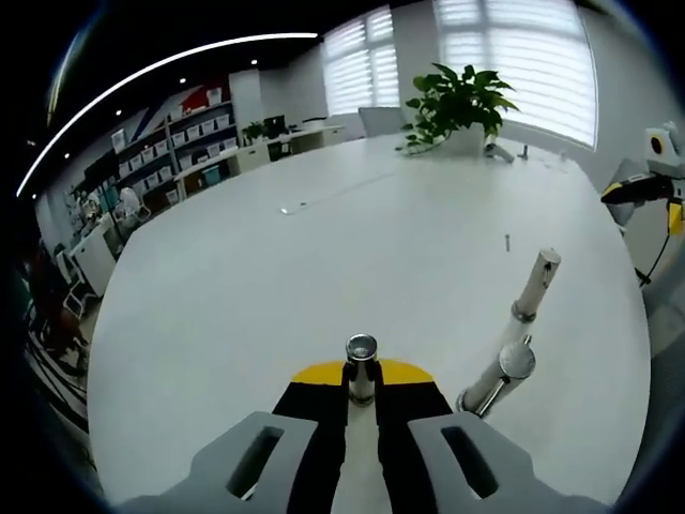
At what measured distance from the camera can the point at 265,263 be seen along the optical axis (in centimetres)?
26.0

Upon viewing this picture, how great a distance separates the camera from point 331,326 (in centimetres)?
18.1

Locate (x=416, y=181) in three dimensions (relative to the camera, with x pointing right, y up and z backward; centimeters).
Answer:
(12.5, 17.0, -44.8)

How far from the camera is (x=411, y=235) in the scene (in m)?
0.280

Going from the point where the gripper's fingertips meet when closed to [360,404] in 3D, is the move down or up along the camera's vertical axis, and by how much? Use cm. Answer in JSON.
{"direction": "down", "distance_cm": 3.3}

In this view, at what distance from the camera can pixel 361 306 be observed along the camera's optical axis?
0.195 metres

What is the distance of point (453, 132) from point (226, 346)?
82.7cm

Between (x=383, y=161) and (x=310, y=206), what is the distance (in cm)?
34.5

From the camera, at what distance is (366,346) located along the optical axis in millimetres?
98

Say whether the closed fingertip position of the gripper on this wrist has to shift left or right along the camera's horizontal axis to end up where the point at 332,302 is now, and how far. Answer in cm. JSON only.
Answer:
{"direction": "left", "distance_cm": 2.7}

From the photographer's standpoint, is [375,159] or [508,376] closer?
[508,376]

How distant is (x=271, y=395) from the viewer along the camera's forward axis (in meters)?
0.133

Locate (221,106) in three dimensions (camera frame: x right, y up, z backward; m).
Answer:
(-2.779, 3.156, -3.157)

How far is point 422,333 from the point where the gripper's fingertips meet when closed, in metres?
0.069

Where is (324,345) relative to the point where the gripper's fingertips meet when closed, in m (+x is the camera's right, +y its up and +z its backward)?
(-0.029, -0.006, -0.051)

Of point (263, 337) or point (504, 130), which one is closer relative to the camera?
point (263, 337)

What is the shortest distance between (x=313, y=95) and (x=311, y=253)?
4.632 meters

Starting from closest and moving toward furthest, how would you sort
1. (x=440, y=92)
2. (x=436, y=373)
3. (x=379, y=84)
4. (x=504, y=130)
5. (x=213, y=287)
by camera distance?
(x=436, y=373) → (x=213, y=287) → (x=440, y=92) → (x=504, y=130) → (x=379, y=84)

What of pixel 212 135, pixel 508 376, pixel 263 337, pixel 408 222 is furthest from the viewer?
pixel 212 135

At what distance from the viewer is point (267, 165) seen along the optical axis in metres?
0.820

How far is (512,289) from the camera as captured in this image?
18.7 centimetres

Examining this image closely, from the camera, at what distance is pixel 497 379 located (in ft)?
0.251

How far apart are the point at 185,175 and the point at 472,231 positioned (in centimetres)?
287.8

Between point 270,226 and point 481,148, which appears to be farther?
point 481,148

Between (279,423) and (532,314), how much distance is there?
20.1 cm

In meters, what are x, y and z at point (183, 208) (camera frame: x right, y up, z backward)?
(-0.571, 0.176, -0.566)

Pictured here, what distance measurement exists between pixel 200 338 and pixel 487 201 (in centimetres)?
46.2
